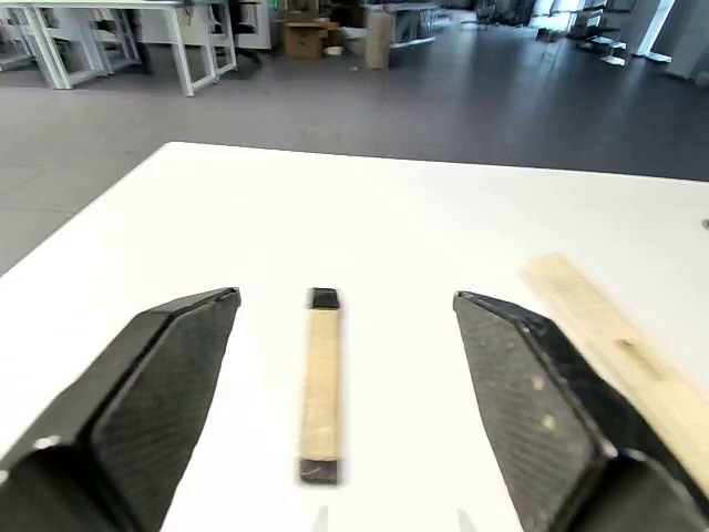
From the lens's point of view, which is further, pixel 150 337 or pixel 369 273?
pixel 369 273

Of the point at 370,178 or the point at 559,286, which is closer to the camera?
the point at 559,286

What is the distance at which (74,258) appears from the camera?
0.281 metres

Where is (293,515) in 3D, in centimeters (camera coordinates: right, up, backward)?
(-2.9, -10.8, -15.7)

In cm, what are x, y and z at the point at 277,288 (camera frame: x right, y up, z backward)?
(-6.3, -0.3, -26.7)

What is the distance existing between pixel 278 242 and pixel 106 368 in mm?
262

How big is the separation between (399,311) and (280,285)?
0.097 meters

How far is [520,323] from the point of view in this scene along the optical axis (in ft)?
0.220

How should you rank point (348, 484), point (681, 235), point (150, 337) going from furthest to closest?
1. point (681, 235)
2. point (348, 484)
3. point (150, 337)

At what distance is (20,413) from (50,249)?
164 millimetres

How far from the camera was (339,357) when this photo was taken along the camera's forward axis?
0.217 metres

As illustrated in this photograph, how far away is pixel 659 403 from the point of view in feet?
0.624

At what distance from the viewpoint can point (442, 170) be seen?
1.444ft

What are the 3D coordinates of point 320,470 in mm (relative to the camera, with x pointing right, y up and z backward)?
(-18, -93, -169)

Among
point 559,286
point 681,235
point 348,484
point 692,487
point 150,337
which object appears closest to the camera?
point 692,487

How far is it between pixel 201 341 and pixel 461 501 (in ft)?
0.508

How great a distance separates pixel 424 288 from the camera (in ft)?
0.904

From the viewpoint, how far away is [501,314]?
0.073 m

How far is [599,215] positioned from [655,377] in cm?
23.5

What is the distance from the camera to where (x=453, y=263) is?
11.85 inches

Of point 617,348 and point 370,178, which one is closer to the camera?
point 617,348

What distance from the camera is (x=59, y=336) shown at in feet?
0.739

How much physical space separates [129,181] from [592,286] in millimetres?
470
